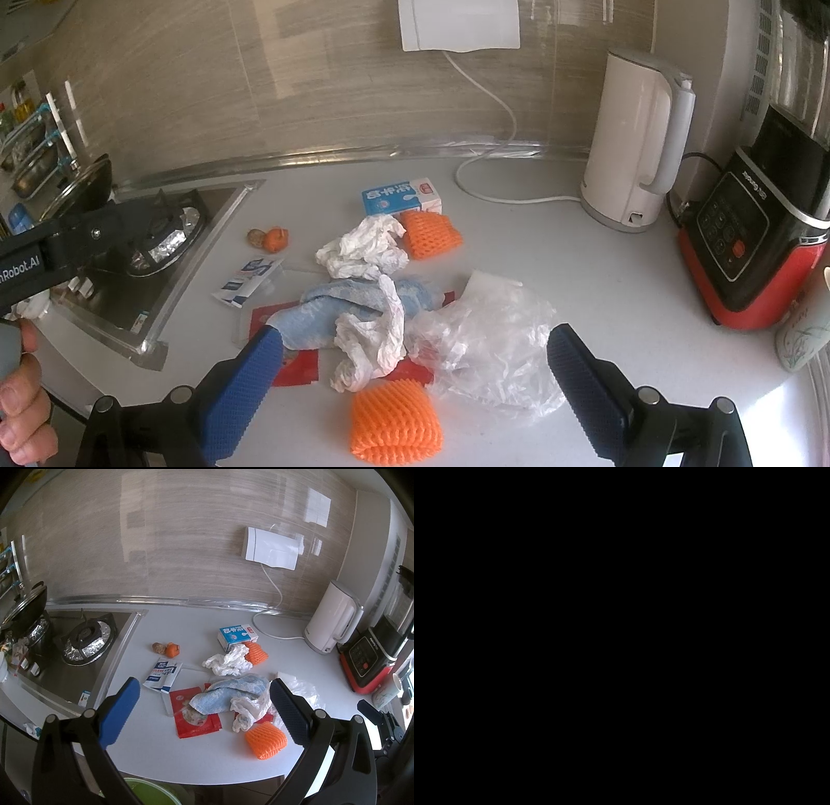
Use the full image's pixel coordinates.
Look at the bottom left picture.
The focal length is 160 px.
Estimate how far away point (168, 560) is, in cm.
50.4
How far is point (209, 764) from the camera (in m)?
0.240
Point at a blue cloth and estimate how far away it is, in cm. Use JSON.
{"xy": [233, 694], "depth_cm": 32.7}
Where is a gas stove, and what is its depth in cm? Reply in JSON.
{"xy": [85, 640], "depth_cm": 39.3}
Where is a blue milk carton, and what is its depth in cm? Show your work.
Location: (236, 636)
Edge pixels: (218, 641), (253, 629)
Size in the image = √((253 − 218)² + (641 − 629)²) = 37 px
Real size ≈ 11.5 cm
Distance = focal length × real size ÷ size in the image = 160 × 11.5 ÷ 37 = 49.7 cm
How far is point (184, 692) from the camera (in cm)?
35.8
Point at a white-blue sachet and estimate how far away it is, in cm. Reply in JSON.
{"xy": [163, 674], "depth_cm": 37.3}
